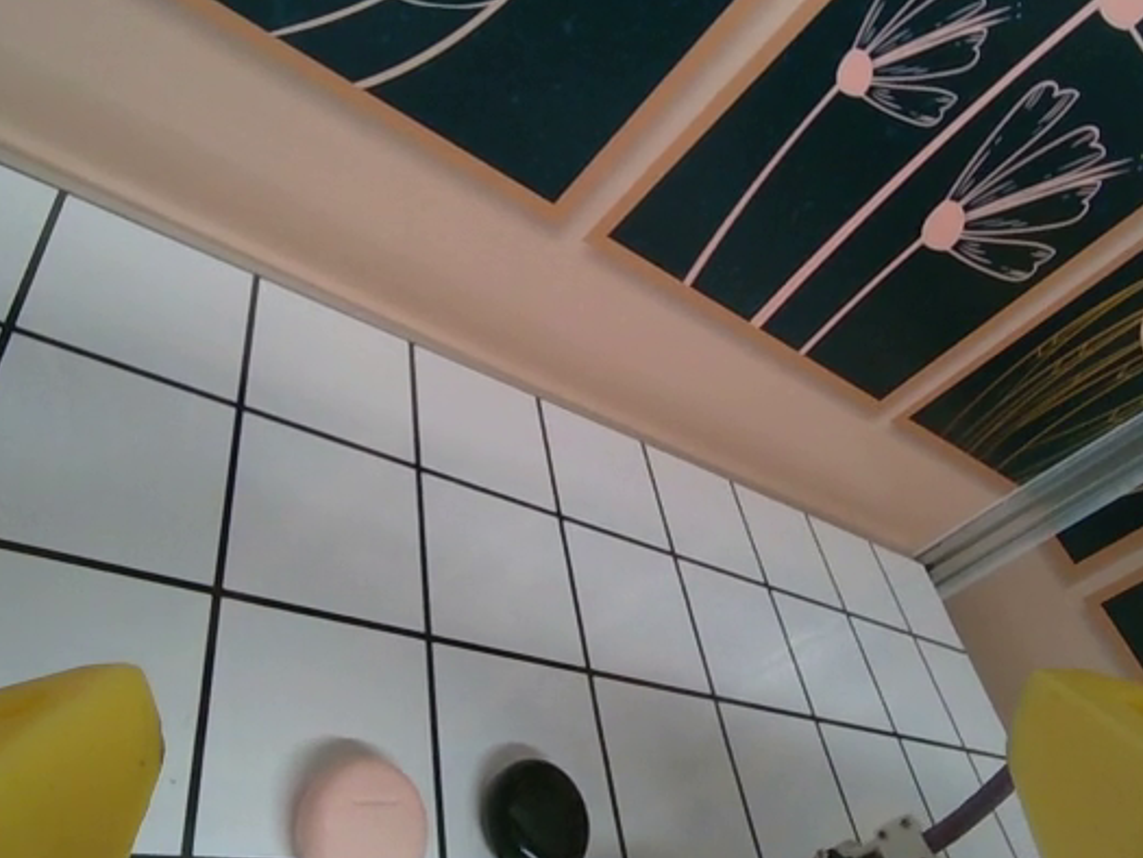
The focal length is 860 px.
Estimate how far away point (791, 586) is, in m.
0.656
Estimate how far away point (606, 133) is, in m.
0.491
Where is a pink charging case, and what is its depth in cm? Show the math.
Pixel: (362, 819)
Edge pixels: (295, 829), (425, 829)
Size in pixels = 425 − 295 = 130 px
True size ≈ 4.7 cm
Distance = focal length × true size / size in pixels = 860 × 4.7 / 130 = 31.1 cm
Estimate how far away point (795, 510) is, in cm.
74.8
